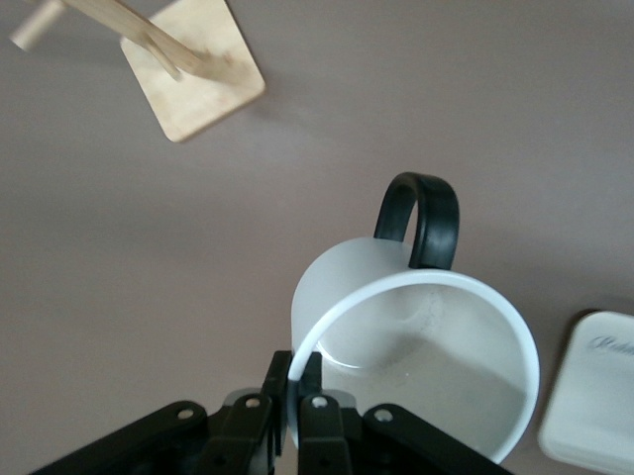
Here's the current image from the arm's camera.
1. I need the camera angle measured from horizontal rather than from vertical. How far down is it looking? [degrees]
78 degrees
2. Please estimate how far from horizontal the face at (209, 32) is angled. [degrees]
0 degrees
